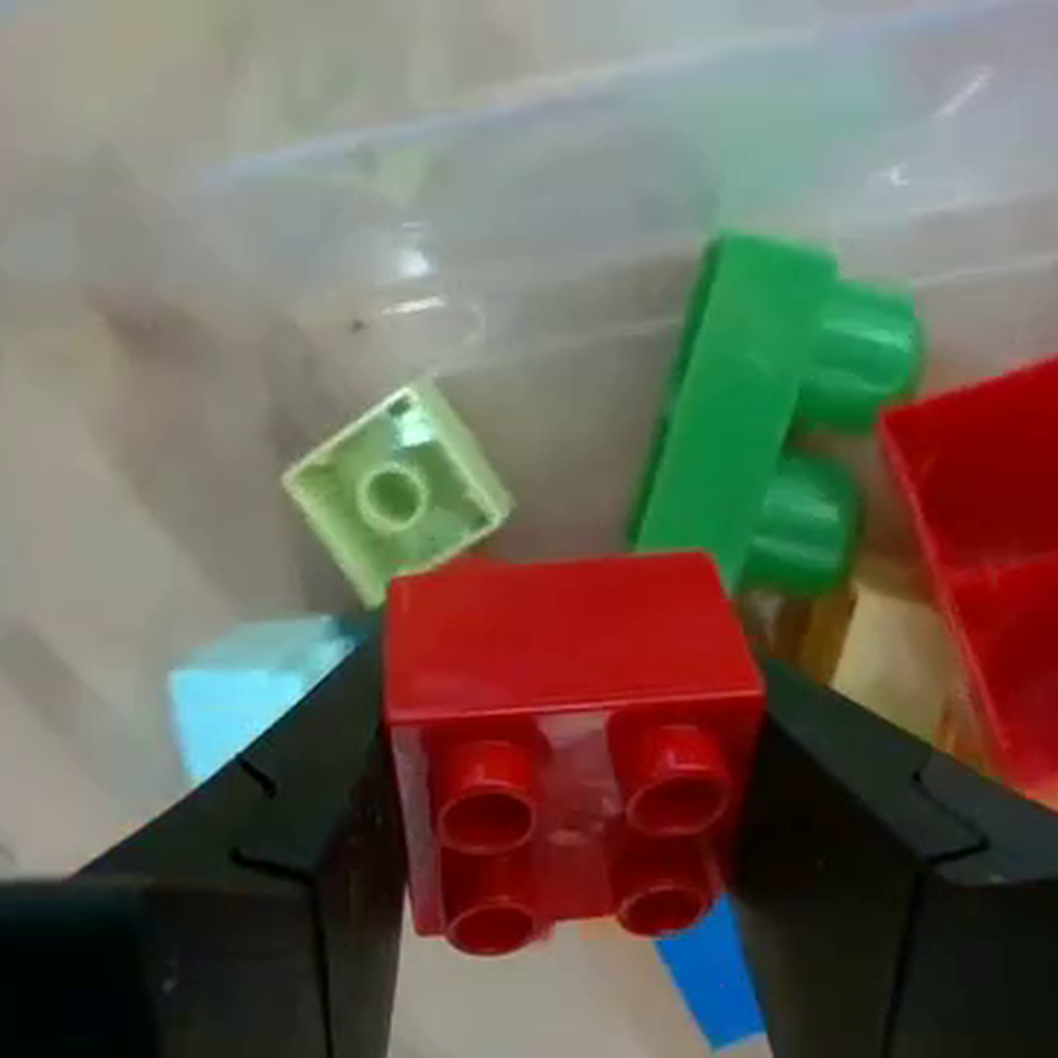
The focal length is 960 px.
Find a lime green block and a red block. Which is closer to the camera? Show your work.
Lime green block: pixel (398, 489), depth ≈ 18.8 cm
Red block: pixel (574, 671), depth ≈ 8.3 cm
Comparison: 8.3 < 18.8
Closer to the camera: red block
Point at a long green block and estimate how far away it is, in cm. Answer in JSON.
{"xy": [800, 342], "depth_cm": 15.7}
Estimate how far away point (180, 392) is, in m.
0.216
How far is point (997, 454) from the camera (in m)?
0.157
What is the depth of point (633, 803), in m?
0.080
